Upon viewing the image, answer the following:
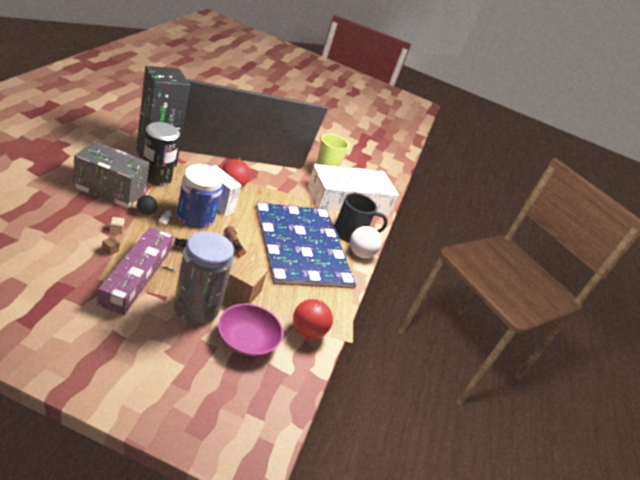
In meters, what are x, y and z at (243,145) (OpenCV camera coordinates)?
(-0.182, -0.225, 1.316)

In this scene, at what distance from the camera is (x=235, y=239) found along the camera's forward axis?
1081 millimetres

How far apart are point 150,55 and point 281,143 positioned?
0.635 m

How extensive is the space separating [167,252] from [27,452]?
95.2 centimetres

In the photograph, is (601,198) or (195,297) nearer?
(195,297)

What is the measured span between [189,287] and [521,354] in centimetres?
202.7

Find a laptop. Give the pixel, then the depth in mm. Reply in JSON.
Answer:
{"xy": [249, 125], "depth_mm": 1269}

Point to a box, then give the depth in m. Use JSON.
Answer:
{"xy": [110, 174], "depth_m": 1.053}

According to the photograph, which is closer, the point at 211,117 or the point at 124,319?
the point at 124,319

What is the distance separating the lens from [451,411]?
6.937 feet

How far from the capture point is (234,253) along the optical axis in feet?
3.538

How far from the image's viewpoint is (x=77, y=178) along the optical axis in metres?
1.077

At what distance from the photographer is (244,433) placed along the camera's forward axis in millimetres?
784

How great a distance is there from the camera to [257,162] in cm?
136.5

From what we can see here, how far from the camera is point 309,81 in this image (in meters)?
1.883

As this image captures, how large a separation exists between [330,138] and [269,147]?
0.503 feet

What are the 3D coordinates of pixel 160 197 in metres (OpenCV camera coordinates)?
(-0.331, -0.088, 1.147)

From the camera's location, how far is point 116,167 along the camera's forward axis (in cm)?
105.7
